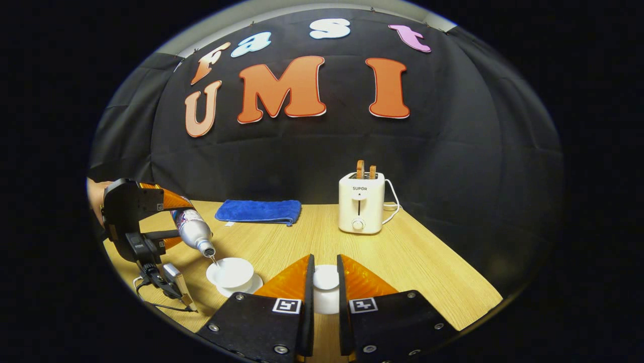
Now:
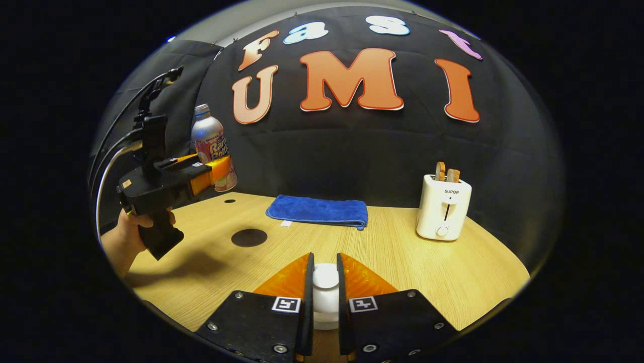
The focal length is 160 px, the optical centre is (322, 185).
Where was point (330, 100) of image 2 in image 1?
[261, 111]
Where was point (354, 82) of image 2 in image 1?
[282, 93]
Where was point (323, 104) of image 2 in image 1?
[255, 116]
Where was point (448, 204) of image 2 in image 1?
[357, 200]
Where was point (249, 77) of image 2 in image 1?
[198, 92]
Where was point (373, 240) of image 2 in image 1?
[296, 235]
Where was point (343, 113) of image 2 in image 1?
[274, 123]
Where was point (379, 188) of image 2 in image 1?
[310, 188]
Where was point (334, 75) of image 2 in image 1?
[266, 88]
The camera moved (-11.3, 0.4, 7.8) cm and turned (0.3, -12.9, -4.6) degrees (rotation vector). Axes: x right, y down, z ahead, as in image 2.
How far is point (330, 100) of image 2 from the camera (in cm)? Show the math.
In image 1: (261, 111)
Lens distortion: too large to triangulate
Estimated depth ~ 50.7 cm
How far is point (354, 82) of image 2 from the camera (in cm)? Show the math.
In image 1: (282, 93)
Lens distortion: too large to triangulate
Estimated depth ~ 44.9 cm
